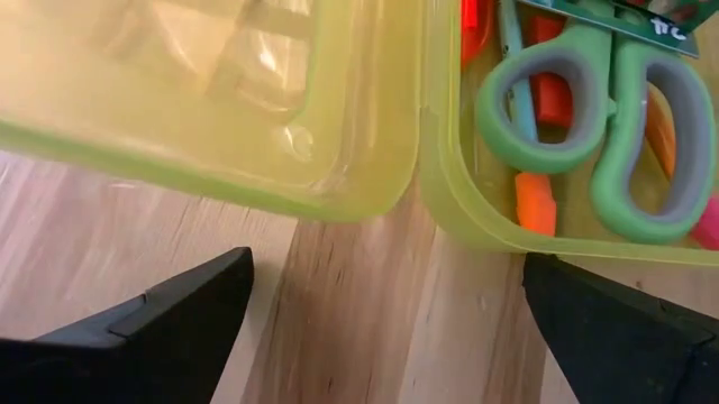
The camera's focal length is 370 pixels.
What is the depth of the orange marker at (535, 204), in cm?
11.1
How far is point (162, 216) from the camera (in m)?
0.113
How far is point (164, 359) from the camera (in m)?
0.066
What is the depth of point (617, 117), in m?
0.107
